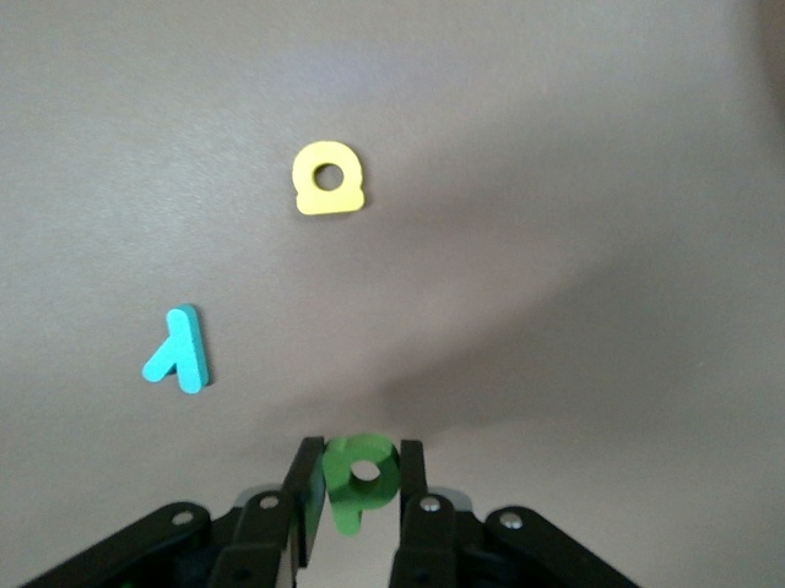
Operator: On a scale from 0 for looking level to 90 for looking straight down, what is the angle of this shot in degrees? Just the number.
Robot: 78
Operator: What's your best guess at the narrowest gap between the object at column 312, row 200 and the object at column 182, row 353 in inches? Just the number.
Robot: 2.2
